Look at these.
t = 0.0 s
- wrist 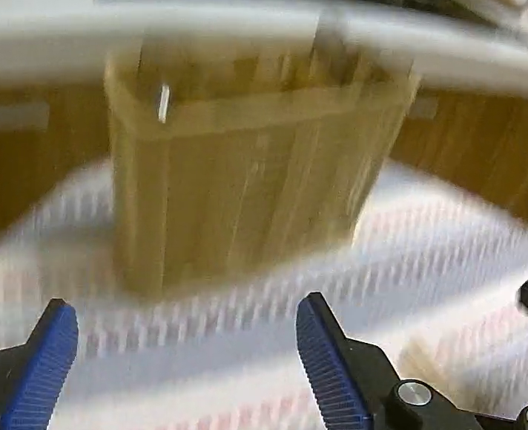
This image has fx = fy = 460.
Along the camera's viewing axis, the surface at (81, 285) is 0.279 meters out.
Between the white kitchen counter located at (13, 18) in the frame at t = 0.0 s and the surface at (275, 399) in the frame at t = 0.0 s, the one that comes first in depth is the surface at (275, 399) in the frame at t = 0.0 s.
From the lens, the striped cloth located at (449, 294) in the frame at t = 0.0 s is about 0.344 meters away.
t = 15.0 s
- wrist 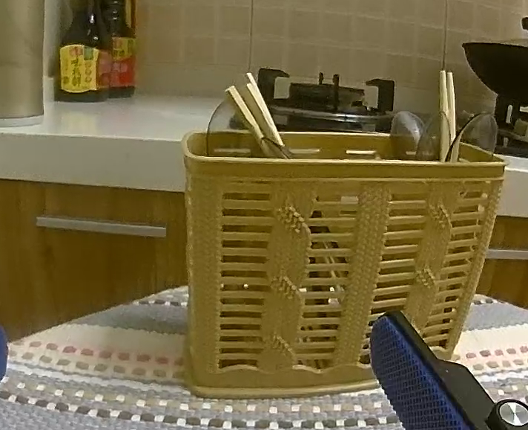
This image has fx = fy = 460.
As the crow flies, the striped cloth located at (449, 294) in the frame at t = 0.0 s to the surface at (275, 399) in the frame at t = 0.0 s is 0.173 meters.
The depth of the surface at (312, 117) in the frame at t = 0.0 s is 0.224 meters.
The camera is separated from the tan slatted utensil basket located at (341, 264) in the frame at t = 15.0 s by 0.228 meters.
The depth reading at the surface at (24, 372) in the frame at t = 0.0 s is 0.082 meters.
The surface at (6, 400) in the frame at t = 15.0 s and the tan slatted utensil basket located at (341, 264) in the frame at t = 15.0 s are 0.201 meters apart.
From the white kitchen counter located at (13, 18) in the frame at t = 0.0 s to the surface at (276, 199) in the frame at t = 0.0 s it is 0.272 meters.
